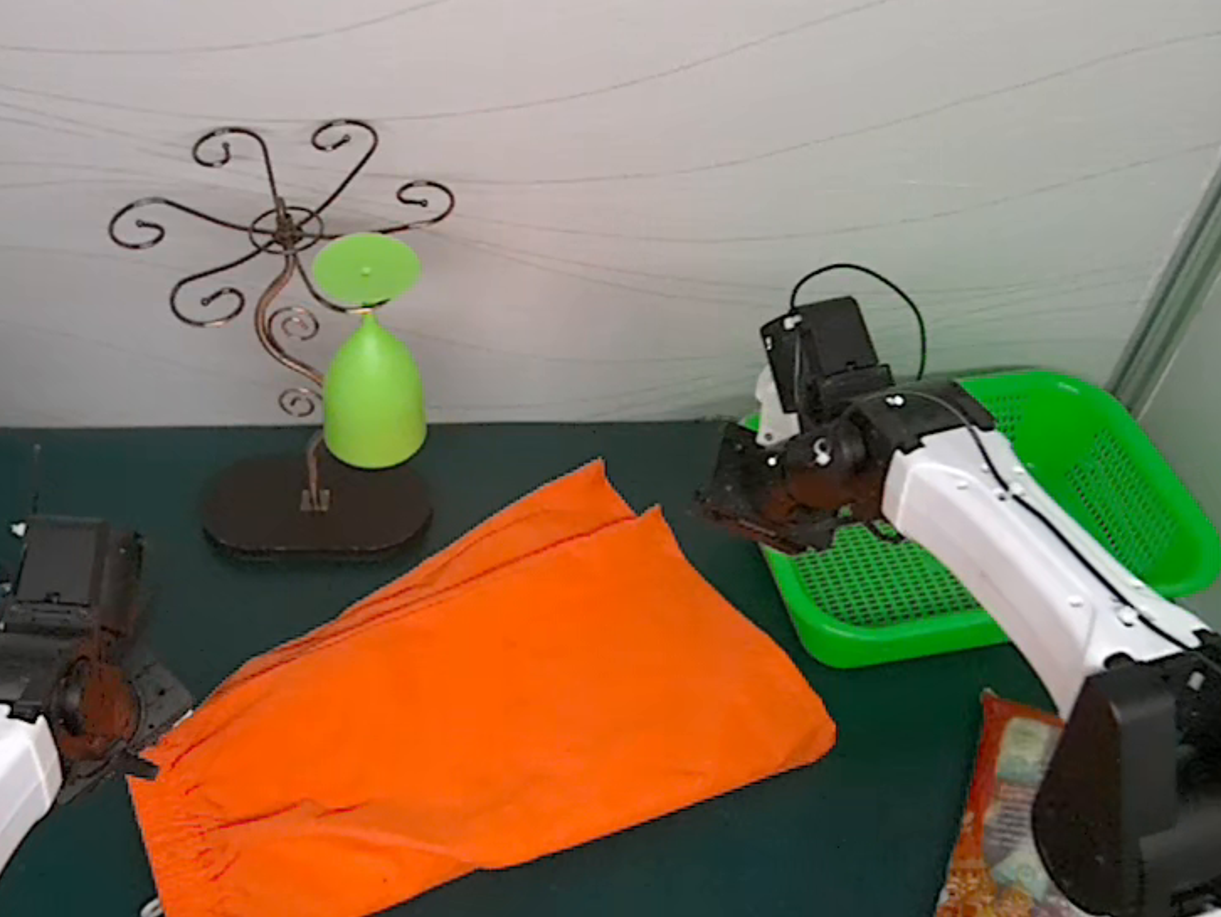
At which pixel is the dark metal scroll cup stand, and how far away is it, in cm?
(317, 505), 115.0 cm
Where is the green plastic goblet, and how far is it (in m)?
(375, 414), 0.940 m
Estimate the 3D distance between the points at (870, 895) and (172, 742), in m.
0.540
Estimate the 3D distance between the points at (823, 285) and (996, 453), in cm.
16.5
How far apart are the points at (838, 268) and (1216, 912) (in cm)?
41.2
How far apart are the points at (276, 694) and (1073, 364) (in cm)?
84.6
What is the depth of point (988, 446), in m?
0.669
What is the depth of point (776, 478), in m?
0.821
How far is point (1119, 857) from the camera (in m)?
0.546
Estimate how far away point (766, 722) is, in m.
0.997
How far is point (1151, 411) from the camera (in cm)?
122.1
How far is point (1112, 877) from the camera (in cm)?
55.0
